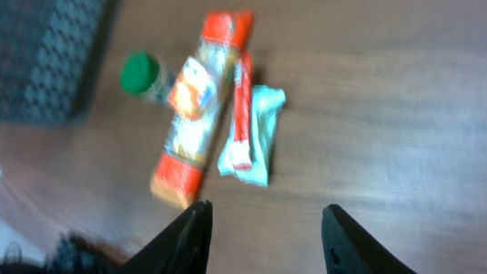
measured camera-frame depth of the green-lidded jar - 43 cm
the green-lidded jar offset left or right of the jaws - Left: 18 cm
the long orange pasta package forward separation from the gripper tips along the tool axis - 31 cm
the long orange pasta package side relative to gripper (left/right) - Left
